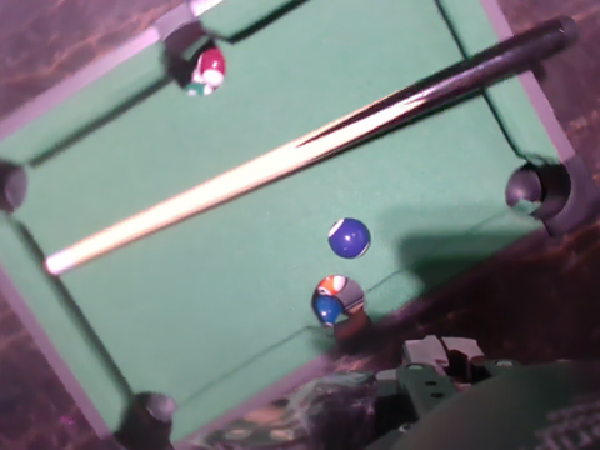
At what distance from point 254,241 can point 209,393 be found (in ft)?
0.336

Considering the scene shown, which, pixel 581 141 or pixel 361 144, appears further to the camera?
pixel 581 141

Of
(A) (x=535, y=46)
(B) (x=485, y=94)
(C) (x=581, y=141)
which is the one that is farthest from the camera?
(C) (x=581, y=141)

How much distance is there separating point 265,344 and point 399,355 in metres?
0.112

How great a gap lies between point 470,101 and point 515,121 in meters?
0.031

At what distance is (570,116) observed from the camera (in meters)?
0.401

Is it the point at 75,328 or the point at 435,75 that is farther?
the point at 75,328

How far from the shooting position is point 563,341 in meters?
0.417

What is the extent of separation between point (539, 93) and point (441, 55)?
6.3 cm

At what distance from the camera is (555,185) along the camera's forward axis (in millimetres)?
355

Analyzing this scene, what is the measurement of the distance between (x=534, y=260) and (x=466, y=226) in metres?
0.092

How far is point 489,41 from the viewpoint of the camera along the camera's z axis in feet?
1.081

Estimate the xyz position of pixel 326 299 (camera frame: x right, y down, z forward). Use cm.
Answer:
(1.9, 5.2, 39.2)

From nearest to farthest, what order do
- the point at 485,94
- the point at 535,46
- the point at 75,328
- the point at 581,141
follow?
1. the point at 535,46
2. the point at 485,94
3. the point at 75,328
4. the point at 581,141

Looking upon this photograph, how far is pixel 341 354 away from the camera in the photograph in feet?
1.160

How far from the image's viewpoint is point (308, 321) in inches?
14.63

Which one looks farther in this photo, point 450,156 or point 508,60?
point 450,156

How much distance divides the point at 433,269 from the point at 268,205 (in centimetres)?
11.2

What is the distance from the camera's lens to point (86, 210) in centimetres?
37.0

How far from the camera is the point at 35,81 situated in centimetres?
41.7

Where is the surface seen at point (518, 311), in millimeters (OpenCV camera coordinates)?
(165, 66, 418)

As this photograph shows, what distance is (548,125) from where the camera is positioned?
332mm

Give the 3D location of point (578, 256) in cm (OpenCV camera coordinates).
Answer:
(20.8, 2.4, 41.1)
